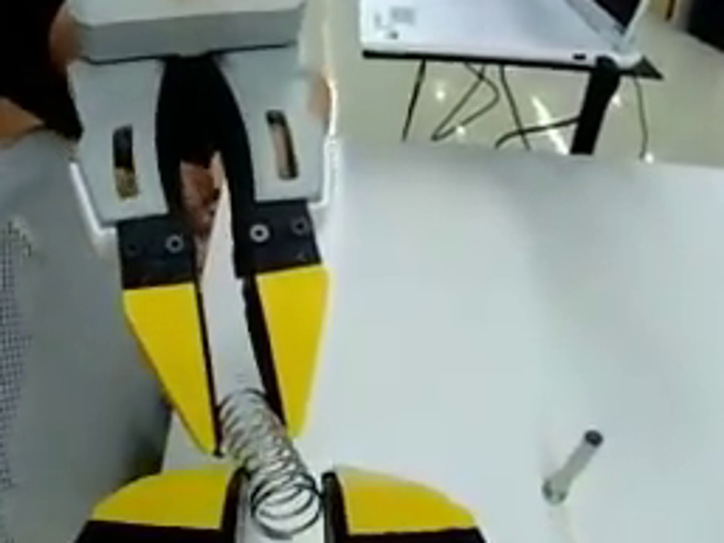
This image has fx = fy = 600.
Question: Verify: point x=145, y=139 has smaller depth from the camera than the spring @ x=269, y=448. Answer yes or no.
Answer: No.

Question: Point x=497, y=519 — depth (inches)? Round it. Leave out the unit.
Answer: 12

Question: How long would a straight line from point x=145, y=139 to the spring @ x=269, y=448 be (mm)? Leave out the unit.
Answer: 101

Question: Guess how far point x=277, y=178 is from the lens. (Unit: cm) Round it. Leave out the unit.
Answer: 18

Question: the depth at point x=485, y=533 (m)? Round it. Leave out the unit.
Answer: 0.30

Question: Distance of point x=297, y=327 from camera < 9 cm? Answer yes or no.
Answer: No.

